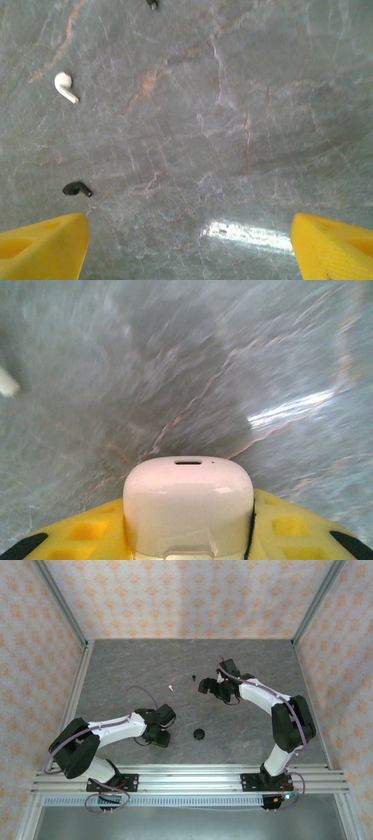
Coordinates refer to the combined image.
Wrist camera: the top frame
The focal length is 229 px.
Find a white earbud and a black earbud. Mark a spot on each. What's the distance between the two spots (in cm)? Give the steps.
White earbud: pixel (66, 87), depth ~ 22.7 cm
Black earbud: pixel (77, 189), depth ~ 24.5 cm
Gap across the image ~ 10.7 cm
Depth gap = 24.5 - 22.7 = 1.8 cm
Distance = sqrt(gap across the image**2 + depth gap**2) = sqrt(10.7**2 + 1.8**2) = 10.9 cm
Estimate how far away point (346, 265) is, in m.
0.062
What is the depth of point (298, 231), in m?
0.088
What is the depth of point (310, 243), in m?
0.080
